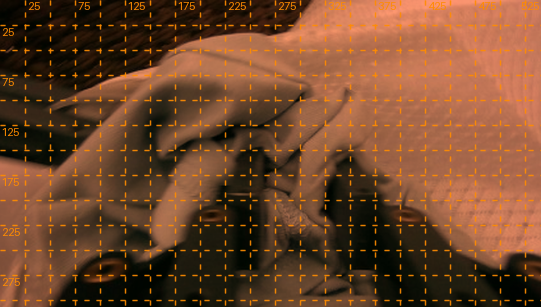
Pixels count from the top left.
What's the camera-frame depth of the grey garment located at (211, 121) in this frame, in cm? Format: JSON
{"result_cm": 8.3}
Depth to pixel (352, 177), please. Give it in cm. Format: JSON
{"result_cm": 8.4}
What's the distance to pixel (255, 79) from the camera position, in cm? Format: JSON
{"result_cm": 8.4}
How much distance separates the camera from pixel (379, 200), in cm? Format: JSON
{"result_cm": 7.6}
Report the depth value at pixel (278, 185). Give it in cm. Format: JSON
{"result_cm": 9.1}
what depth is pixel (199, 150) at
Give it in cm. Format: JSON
{"result_cm": 8.6}
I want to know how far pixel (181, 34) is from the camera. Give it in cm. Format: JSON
{"result_cm": 19.2}
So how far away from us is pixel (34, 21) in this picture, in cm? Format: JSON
{"result_cm": 13.1}
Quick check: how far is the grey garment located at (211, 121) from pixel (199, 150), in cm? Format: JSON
{"result_cm": 1.0}
